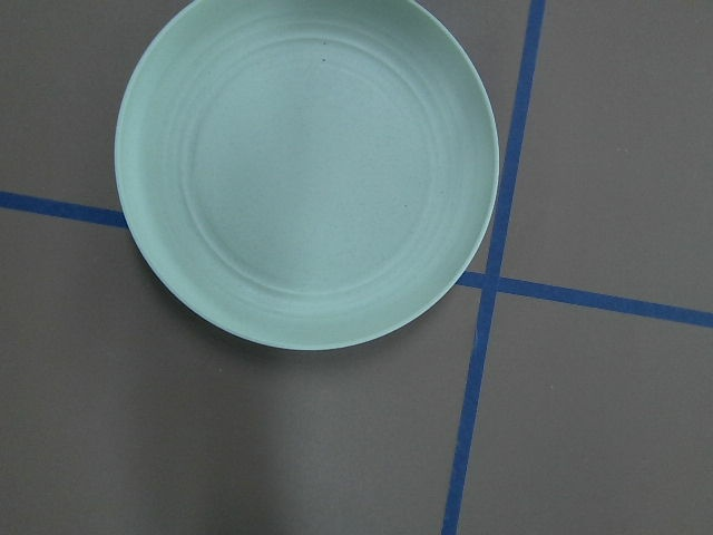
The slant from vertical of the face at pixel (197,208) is 80 deg.
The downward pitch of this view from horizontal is 86 deg.
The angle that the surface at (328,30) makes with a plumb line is 79 deg.
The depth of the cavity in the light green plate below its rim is 1.7 cm.
